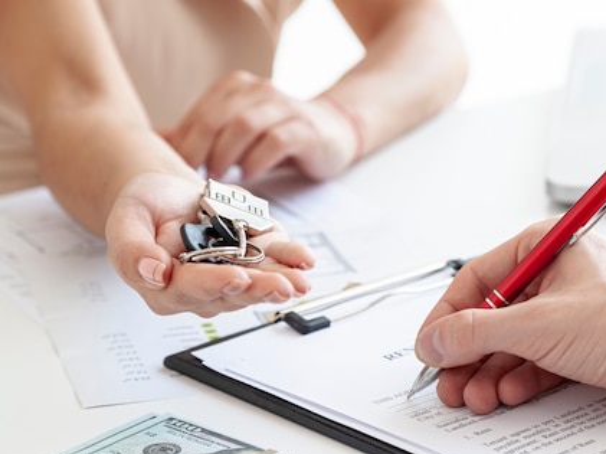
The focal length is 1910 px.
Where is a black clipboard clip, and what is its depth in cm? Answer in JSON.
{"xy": [357, 291], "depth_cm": 89.0}
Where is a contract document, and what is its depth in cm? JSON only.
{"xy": [556, 440], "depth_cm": 74.7}
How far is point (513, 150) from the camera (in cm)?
115.2
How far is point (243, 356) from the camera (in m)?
0.832
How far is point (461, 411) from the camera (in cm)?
77.8
